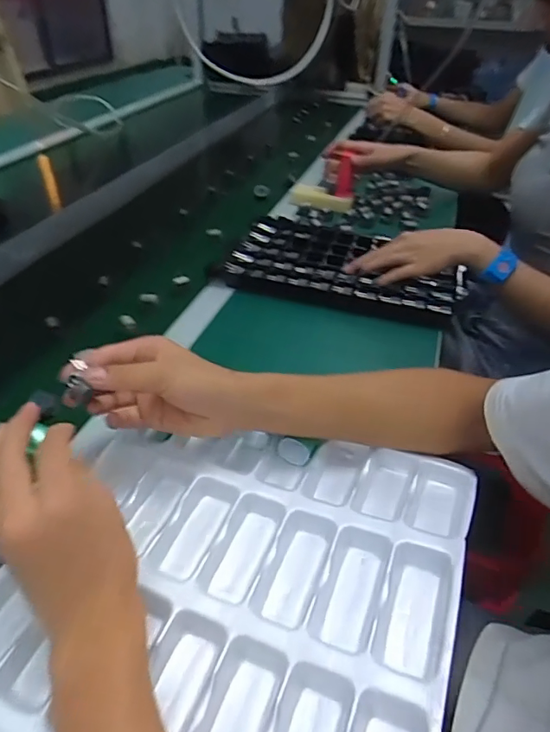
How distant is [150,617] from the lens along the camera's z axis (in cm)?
36.0

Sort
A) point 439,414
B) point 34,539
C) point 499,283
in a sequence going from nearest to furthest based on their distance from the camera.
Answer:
1. point 34,539
2. point 439,414
3. point 499,283

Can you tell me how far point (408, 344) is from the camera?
0.680 metres

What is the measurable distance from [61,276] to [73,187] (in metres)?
1.229

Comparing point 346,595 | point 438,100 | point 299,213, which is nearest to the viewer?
point 346,595

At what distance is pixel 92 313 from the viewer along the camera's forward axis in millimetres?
662

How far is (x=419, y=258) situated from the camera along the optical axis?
655 millimetres

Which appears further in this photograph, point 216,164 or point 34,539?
point 216,164

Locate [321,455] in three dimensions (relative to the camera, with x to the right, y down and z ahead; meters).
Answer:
(0.045, 0.086, 0.479)

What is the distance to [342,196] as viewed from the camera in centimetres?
93.3

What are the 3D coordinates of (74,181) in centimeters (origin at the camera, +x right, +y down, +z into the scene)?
(-70.9, -65.5, 171.0)

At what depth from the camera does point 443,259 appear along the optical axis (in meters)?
0.652

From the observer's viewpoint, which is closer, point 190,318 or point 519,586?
point 190,318

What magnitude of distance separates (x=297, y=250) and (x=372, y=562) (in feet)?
1.676

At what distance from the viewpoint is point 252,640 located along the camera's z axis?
13.20 inches

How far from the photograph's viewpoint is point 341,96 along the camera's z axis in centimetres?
175.8

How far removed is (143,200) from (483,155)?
644 millimetres

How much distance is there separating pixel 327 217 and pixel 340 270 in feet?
0.696

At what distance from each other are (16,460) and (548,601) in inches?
43.74

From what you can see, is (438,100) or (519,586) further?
(438,100)

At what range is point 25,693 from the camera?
318 mm

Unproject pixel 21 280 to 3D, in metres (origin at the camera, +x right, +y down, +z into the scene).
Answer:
(-0.359, -0.121, 0.684)
